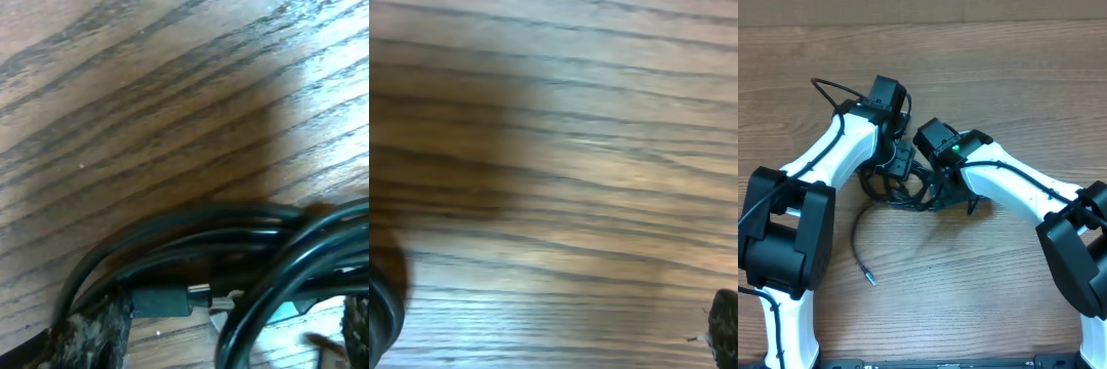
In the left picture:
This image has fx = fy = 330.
**What's the length of the vector from the spot at <213, 51> to the spot at <88, 91>, in cm?**
As the crow flies, the spot at <213, 51> to the spot at <88, 91> is 3.4 cm.

**hey which is further back, the spot at <66, 237> or the spot at <213, 51>**
Out of the spot at <66, 237> and the spot at <213, 51>, the one further from the camera is the spot at <66, 237>.

**Estimate the true distance between the plug near <179, 300> and the spot at <287, 68>. [cm]**
The Euclidean distance from the plug near <179, 300> to the spot at <287, 68> measures 7.2 cm.

**How far does the spot at <287, 68> lie from the point of view of this shot, in cm?**
From the viewpoint of this photo, the spot at <287, 68> is 8.2 cm away.

**dist the spot at <131, 163> to the spot at <233, 305>, in cm?**
The real-world distance between the spot at <131, 163> and the spot at <233, 305> is approximately 5.1 cm.

